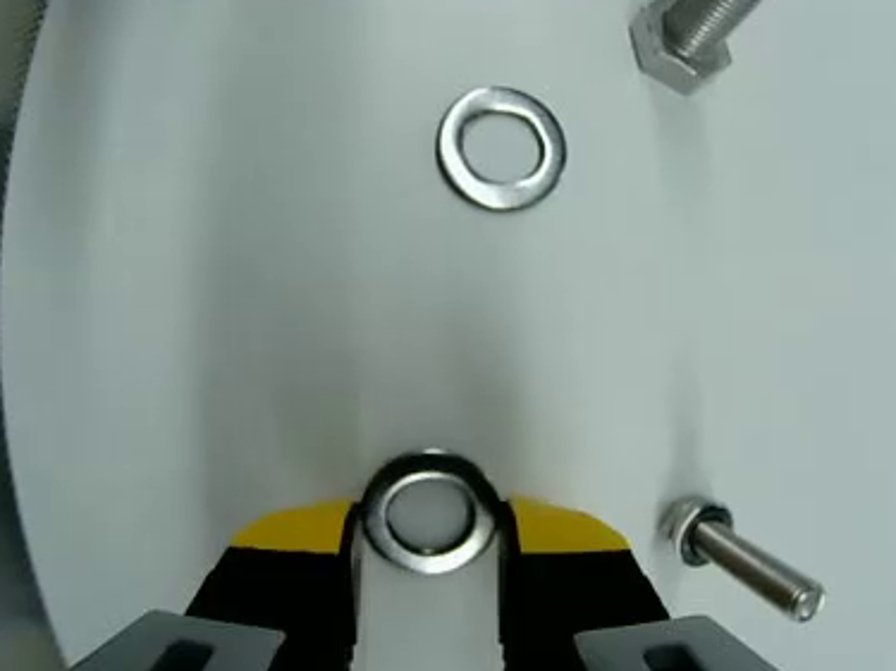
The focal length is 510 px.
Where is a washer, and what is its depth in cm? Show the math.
Pixel: (483, 103)
Edges: (455, 103), (546, 195)
Apparent size = sqrt((546 - 455)^2 + (195 - 103)^2) = 129 px
Physical size ≈ 3.6 cm
Depth = focal length * physical size / apparent size = 510 * 3.6 / 129 = 14.2 cm
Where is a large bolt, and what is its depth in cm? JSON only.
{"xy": [682, 32], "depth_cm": 11.7}
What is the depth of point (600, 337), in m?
0.128
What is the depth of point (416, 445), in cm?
12.7
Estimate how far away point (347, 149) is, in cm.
13.5
